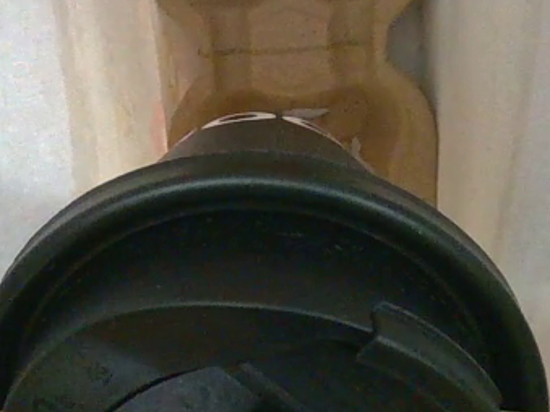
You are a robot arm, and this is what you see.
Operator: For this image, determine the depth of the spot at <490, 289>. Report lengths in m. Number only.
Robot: 0.086
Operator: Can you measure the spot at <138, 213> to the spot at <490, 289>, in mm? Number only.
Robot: 48
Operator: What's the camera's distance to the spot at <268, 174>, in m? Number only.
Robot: 0.082
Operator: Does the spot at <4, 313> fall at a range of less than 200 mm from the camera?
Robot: Yes.
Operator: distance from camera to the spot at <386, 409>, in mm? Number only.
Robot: 73
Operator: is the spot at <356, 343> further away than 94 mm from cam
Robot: No.
